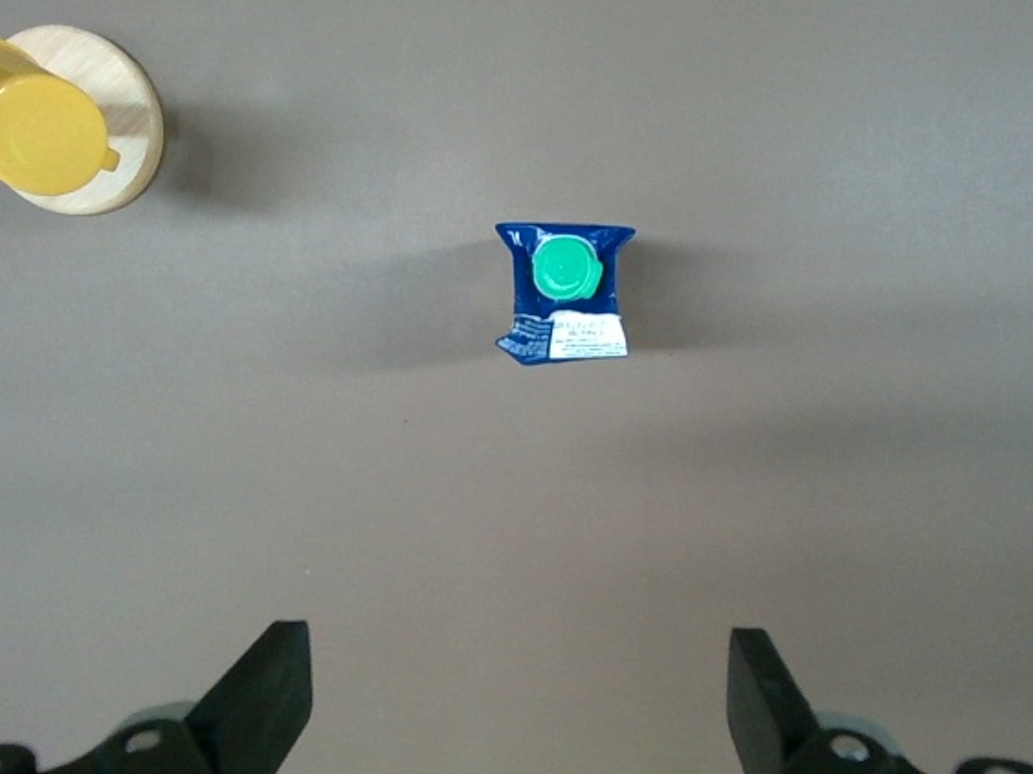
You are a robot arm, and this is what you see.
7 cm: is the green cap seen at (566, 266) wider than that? no
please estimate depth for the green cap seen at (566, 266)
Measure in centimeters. 34.6 cm
